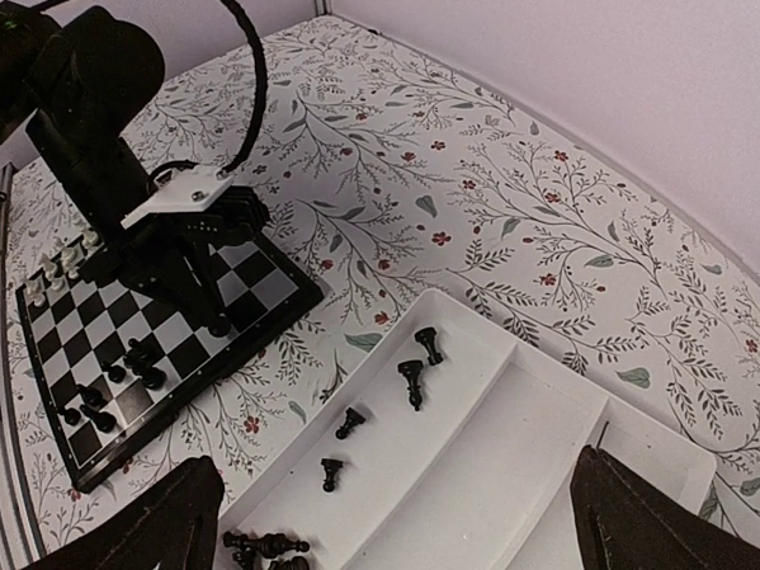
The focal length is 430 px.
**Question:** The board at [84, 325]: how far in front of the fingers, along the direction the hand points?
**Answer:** 23.2 cm

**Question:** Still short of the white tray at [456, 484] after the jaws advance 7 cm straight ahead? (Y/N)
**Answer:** Y

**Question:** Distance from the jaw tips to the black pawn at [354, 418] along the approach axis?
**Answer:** 15.9 cm

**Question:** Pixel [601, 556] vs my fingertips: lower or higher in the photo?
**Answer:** lower

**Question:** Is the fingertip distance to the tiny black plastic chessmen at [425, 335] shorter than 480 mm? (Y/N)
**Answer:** Y

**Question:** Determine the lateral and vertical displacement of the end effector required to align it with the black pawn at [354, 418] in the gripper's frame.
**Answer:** left by 2.5 cm; down by 14.0 cm

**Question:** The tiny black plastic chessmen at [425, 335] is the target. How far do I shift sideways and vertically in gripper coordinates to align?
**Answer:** right by 2.8 cm; down by 10.5 cm

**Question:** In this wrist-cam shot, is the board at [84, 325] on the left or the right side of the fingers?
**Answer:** left

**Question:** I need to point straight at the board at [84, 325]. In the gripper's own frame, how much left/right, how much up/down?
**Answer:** left by 30.2 cm; down by 12.0 cm

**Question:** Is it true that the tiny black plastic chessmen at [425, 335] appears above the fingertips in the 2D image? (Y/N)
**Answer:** Y

